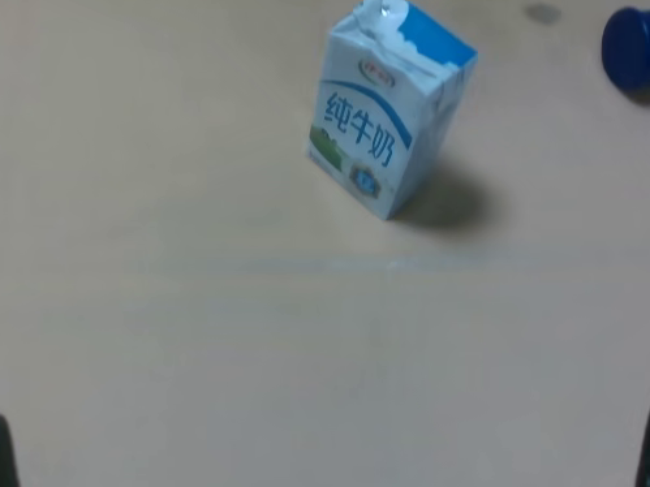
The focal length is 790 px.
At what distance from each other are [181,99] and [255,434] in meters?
0.211

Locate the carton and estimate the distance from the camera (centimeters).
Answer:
(391, 106), 38.8 centimeters

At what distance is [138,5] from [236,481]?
1.017 feet

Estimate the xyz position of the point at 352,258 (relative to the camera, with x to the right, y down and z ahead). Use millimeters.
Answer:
(15, 8, 443)

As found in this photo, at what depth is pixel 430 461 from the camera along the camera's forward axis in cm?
39.4

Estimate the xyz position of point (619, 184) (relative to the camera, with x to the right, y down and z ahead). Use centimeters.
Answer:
(17.6, -3.5, 48.8)

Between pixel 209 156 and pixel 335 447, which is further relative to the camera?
pixel 209 156

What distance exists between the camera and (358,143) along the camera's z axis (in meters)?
0.426

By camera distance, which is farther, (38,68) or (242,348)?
(38,68)

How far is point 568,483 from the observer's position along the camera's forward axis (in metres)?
0.398

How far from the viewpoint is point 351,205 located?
0.459 metres

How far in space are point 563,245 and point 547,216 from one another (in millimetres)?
20

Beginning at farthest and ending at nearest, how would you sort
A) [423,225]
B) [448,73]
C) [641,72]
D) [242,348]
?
1. [641,72]
2. [423,225]
3. [242,348]
4. [448,73]

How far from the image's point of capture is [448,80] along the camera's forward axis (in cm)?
37.0

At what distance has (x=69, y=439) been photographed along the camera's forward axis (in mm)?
377

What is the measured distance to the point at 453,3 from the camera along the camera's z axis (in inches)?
21.44

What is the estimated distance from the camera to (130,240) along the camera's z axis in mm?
431

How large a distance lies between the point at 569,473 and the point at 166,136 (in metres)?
0.287
